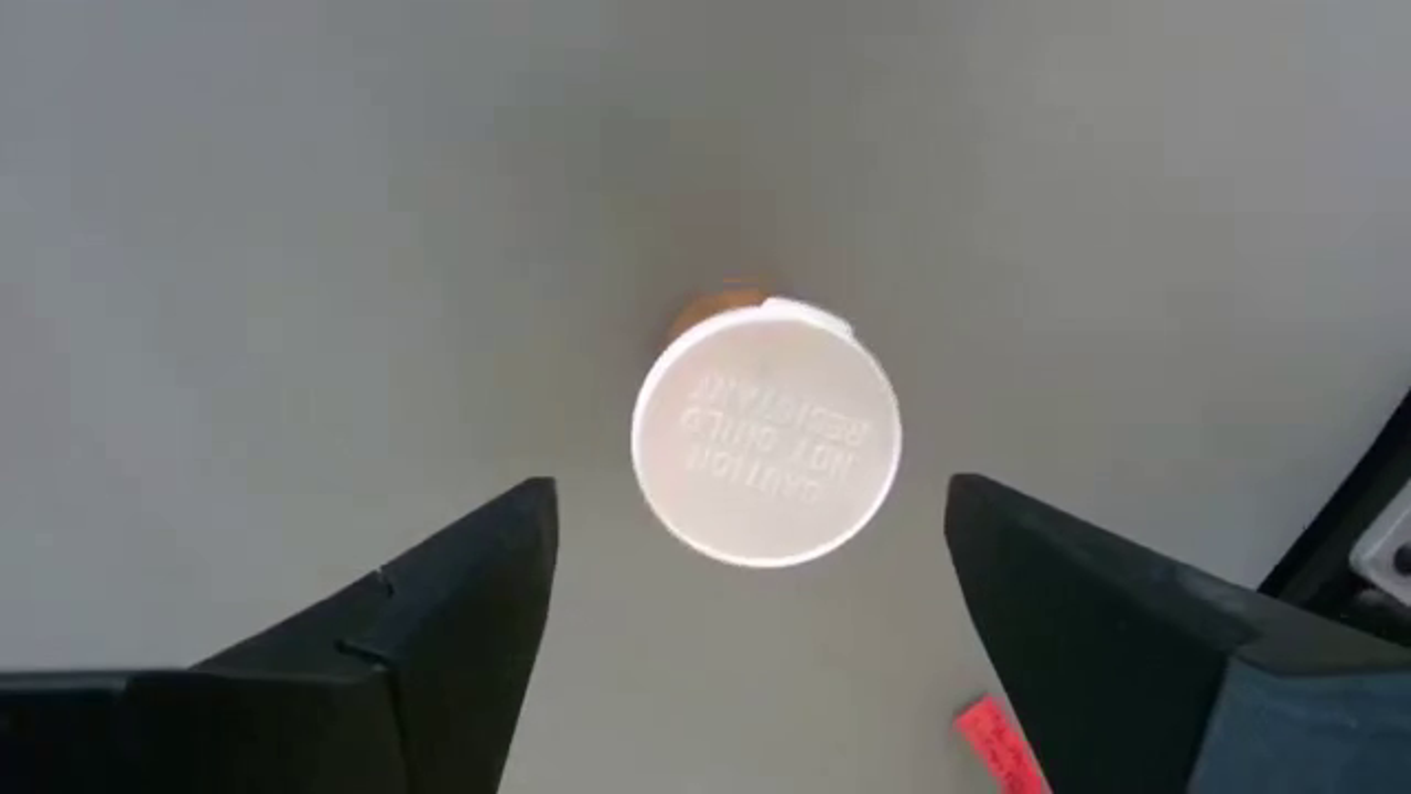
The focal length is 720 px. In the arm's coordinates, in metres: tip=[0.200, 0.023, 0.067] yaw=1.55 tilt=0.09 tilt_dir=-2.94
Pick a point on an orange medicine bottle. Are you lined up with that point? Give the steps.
Orange medicine bottle: pixel (766, 442)
Where the gripper would land: (767, 487)
Gap right in the image ≈ 0.000 m
Gap up in the image ≈ 0.008 m
Image right, in the arm's axes = (cos(yaw), sin(yaw)) = (cos(1.55), sin(1.55)) = (0.021, 1.000)
Image up, in the arm's axes = (-sin(yaw), cos(yaw)) = (-1.000, 0.021)
Move = gap right · image right + gap up · image up = 0.000 · (0.021, 1.000) + 0.008 · (-1.000, 0.021) = (-0.008, 0.000) m
Goal = tip + move = (0.200, 0.023) + (-0.008, 0.000) = (0.192, 0.023) m
Distance to move = √((-0.008)² + 0.000²) = 0.008 m
Lined up (within 0.02 m)? 0.008 < 0.02, so yes
